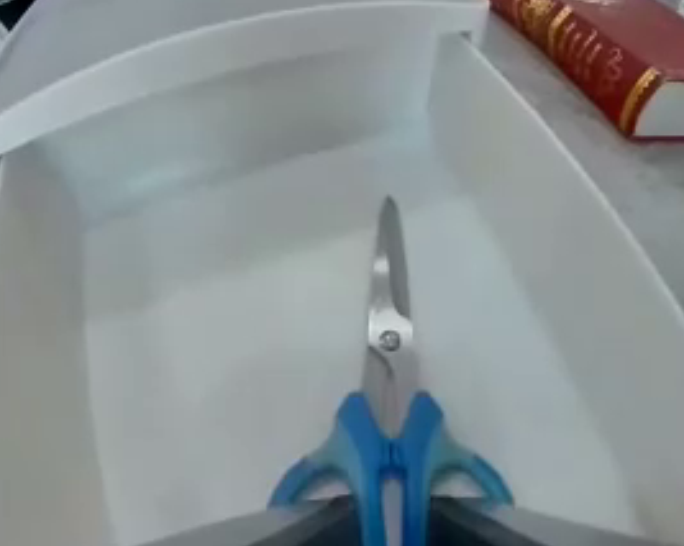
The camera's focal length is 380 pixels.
Can you tell me whether point (626, 193) or point (452, 142) is closer to the camera? Answer in JSON.
=> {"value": "point (452, 142)"}
Which is the more distant of point (308, 219) and point (260, 426)? Answer in JSON.
=> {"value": "point (308, 219)"}
How far from the camera would you say point (429, 96) is, in cm? Answer in JSON.
=> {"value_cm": 16.5}
